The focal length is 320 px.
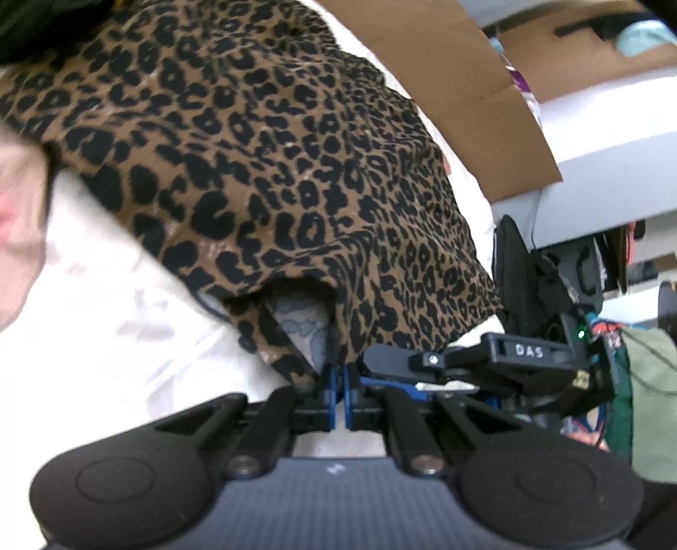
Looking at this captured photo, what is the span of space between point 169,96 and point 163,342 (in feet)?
0.53

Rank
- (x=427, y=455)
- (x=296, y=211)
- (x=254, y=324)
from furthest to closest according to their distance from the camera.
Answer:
1. (x=296, y=211)
2. (x=254, y=324)
3. (x=427, y=455)

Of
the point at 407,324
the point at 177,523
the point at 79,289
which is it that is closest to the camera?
the point at 177,523

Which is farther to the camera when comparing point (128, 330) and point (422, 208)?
point (422, 208)

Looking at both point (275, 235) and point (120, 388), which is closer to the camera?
point (120, 388)

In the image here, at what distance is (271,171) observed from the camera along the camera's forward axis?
208 millimetres

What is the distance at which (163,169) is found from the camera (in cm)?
13.4

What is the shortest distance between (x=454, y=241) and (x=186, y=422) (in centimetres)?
40.1

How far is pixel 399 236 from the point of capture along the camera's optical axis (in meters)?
0.29

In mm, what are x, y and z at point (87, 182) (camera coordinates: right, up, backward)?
(-114, 52, -104)

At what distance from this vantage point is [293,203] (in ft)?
0.69

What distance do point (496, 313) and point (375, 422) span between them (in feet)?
1.60

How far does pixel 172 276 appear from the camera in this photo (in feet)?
0.49

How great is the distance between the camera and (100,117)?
0.11 meters

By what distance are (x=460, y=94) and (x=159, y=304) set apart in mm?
660

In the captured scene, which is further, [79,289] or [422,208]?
[422,208]

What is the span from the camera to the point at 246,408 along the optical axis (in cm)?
9.3

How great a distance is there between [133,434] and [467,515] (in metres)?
0.08

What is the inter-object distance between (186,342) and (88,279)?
0.195ft

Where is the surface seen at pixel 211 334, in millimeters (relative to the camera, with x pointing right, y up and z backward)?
(-66, -20, -157)

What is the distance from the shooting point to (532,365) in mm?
156

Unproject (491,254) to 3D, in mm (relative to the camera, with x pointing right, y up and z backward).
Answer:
(308, 82, -566)

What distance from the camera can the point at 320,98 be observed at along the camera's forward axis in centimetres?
24.4
